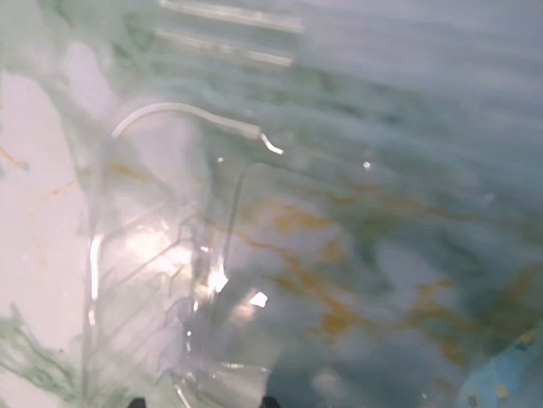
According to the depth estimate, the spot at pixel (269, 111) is 0.08 m from the camera.
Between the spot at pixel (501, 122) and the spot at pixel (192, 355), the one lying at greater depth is the spot at pixel (192, 355).
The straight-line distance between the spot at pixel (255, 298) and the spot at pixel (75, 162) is 0.06 m.
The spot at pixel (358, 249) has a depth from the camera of 0.08 m.
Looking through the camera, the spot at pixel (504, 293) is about 0.08 m away.
